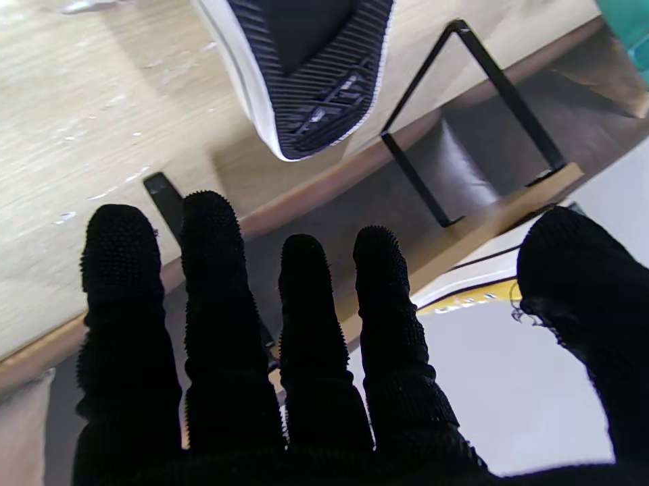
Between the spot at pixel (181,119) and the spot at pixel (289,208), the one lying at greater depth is the spot at pixel (289,208).
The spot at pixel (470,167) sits 21.3 inches from the camera.
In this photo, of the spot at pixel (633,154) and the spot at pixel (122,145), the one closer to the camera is the spot at pixel (122,145).
